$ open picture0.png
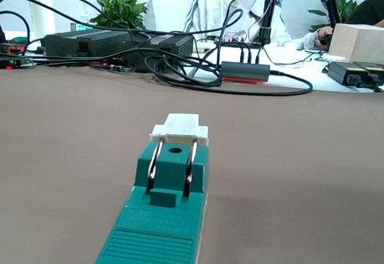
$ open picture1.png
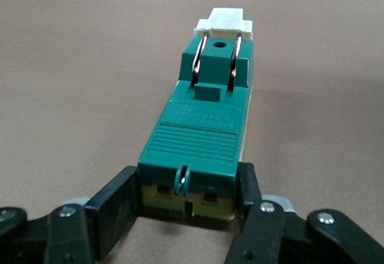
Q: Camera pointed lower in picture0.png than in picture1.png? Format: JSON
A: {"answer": "no"}
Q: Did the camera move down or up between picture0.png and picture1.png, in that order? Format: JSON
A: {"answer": "down"}
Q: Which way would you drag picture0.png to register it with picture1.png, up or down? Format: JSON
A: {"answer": "up"}
